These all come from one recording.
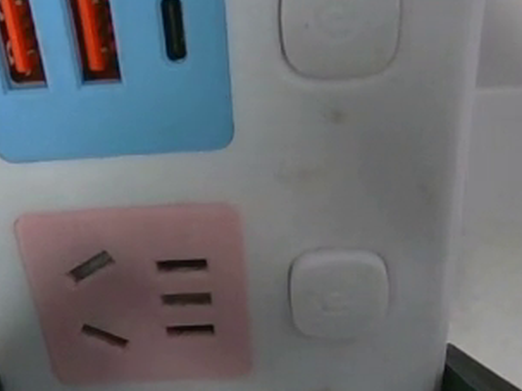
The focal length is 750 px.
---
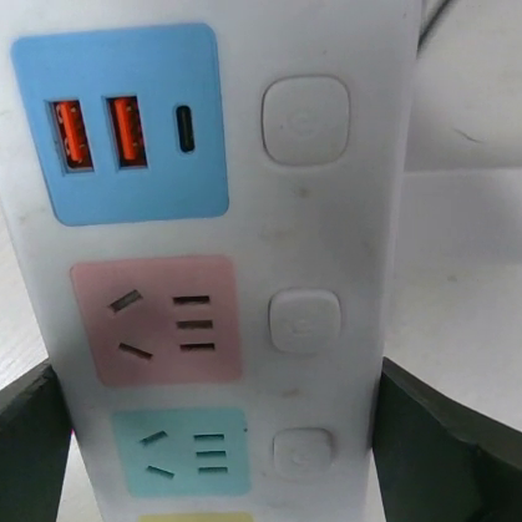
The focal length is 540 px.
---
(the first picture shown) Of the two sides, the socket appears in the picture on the left.
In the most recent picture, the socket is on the left.
